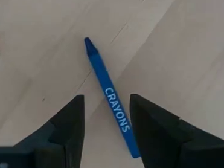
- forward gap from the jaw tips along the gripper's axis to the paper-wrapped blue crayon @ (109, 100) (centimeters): 1.9
